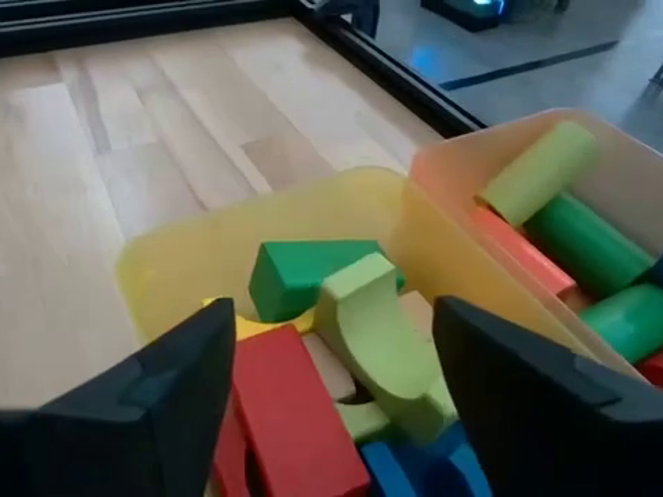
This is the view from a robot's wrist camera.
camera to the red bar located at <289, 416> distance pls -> 14.6 cm.
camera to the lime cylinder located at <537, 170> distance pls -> 24.6 cm.
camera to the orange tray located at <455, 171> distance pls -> 24.1 cm.
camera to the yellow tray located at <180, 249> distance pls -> 16.8 cm.
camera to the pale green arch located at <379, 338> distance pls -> 16.9 cm.
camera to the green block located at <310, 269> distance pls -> 18.3 cm.
